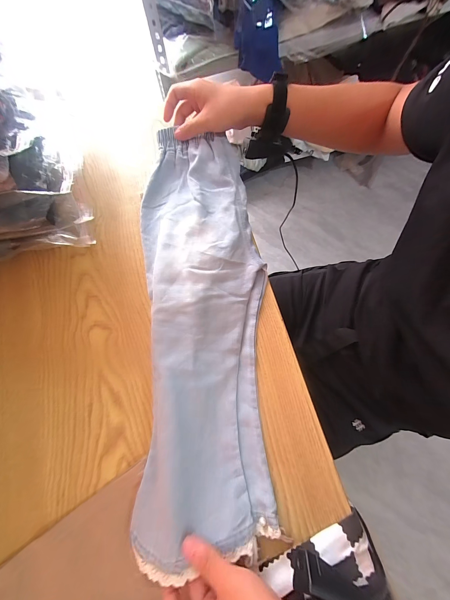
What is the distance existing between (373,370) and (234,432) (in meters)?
0.24

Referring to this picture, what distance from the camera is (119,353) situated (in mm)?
332

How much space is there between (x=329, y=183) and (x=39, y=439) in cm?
151.3

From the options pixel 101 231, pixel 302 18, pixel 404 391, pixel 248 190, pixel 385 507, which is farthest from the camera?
pixel 248 190

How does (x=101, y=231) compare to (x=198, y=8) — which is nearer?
(x=101, y=231)

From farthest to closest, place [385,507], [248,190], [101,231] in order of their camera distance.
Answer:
1. [248,190]
2. [385,507]
3. [101,231]

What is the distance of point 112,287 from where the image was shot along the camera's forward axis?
0.36m

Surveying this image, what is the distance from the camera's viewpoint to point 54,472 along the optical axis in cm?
29.9

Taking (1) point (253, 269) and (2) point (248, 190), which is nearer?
(1) point (253, 269)

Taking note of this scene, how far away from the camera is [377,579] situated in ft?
0.82

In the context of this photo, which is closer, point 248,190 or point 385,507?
point 385,507

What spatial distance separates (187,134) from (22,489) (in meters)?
0.56

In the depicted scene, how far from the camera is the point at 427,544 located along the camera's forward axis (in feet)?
2.86

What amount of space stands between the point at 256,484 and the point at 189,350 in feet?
0.60

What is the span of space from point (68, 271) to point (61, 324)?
0.09m

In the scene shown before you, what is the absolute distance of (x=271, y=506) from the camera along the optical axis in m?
0.27

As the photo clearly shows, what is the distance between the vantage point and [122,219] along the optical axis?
38.8 centimetres

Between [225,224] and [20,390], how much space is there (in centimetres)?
38.7

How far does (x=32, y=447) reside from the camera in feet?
1.01

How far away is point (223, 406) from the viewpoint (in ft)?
0.97

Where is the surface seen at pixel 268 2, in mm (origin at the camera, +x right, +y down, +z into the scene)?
(109, -746, 563)

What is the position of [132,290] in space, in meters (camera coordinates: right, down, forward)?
(-0.147, -0.014, 0.355)

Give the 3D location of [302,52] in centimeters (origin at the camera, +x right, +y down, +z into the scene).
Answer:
(24.1, -76.9, 69.8)
